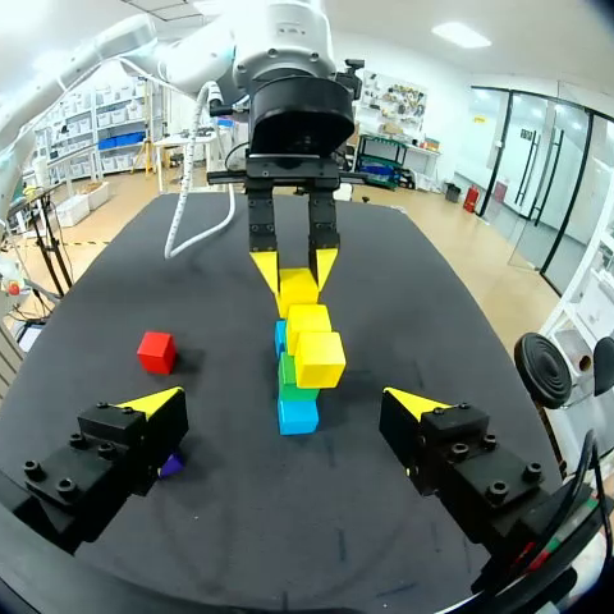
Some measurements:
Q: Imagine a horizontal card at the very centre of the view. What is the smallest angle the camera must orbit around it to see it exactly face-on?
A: around 49 degrees
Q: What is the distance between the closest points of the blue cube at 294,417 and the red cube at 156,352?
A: around 11.7 cm
